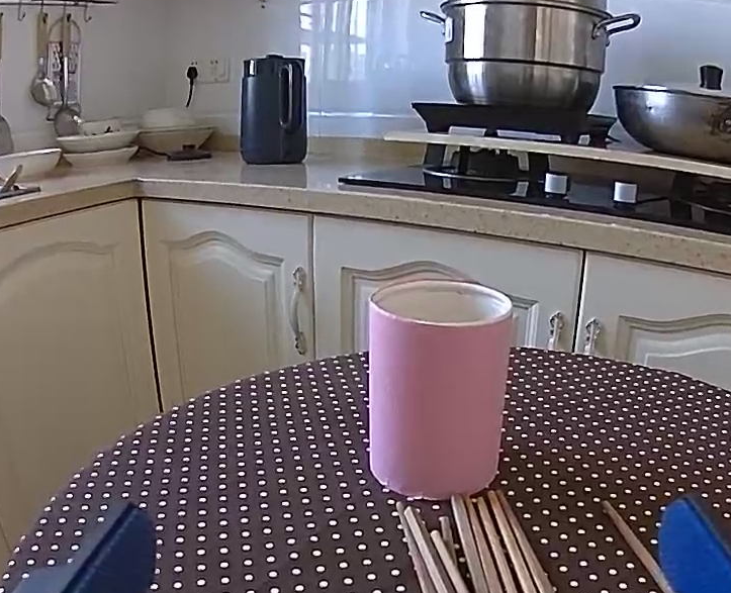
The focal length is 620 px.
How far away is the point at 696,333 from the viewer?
27.01 inches

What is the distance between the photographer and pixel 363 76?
4.863 ft

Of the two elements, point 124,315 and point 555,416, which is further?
point 124,315

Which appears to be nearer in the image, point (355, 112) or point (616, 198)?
point (616, 198)

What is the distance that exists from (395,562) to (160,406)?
3.492 feet

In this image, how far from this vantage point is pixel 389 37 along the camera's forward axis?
141.6 centimetres

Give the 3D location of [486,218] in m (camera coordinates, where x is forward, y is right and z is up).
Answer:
(0.787, 0.155, 0.101)

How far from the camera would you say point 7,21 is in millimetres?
1285

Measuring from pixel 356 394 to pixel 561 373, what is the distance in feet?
0.59

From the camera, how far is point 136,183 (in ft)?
3.62

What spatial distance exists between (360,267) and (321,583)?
2.160 feet

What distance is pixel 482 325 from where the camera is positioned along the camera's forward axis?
0.32 meters

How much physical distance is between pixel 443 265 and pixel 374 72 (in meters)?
0.81

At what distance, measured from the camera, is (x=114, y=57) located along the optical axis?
1593 millimetres

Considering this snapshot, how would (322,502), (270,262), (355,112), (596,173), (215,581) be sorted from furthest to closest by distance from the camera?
(355,112)
(270,262)
(596,173)
(322,502)
(215,581)

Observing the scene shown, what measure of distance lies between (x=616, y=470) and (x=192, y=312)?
0.91 metres

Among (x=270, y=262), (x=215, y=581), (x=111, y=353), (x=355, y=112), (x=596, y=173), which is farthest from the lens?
(x=355, y=112)

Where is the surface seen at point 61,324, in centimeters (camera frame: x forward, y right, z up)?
(100.6, -53.8, -4.4)

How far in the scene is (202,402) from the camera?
0.46 m

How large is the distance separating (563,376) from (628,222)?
314 mm

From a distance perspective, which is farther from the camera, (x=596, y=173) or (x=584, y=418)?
(x=596, y=173)

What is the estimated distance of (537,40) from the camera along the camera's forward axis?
2.912ft

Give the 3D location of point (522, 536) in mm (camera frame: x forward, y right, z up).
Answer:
(305, 82, -127)
